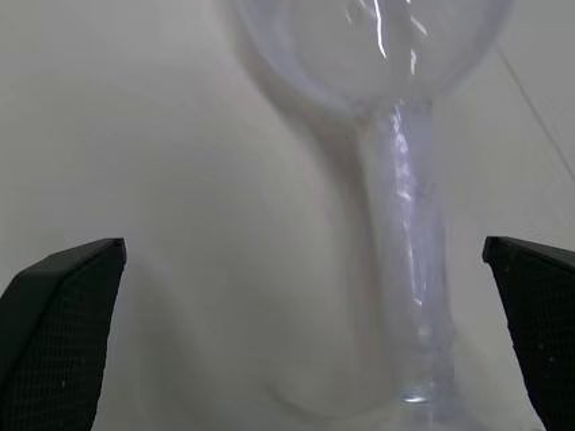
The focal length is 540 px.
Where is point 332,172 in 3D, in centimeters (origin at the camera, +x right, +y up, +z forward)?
(1.3, 1.3, 16.4)

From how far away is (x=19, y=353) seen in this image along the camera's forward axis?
6.0 centimetres

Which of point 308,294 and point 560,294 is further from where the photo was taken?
point 308,294

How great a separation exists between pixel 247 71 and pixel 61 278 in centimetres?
10.1

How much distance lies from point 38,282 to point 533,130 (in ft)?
0.632

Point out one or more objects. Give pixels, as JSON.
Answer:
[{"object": "wine glass", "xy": [381, 42]}]

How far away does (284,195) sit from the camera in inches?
6.20

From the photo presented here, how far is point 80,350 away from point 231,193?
0.262 feet

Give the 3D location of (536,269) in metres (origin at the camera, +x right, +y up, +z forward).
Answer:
(0.039, -0.008, 0.087)

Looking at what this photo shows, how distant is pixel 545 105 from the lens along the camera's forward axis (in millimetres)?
216

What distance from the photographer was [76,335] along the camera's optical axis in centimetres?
7.5

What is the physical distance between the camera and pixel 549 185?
211 millimetres

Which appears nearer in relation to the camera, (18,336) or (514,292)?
(18,336)

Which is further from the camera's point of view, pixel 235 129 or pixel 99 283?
pixel 235 129

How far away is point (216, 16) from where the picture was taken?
15.5 cm

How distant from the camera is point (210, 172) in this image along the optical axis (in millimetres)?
149

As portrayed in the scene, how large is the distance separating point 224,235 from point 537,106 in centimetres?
14.0

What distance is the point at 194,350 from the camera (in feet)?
0.417
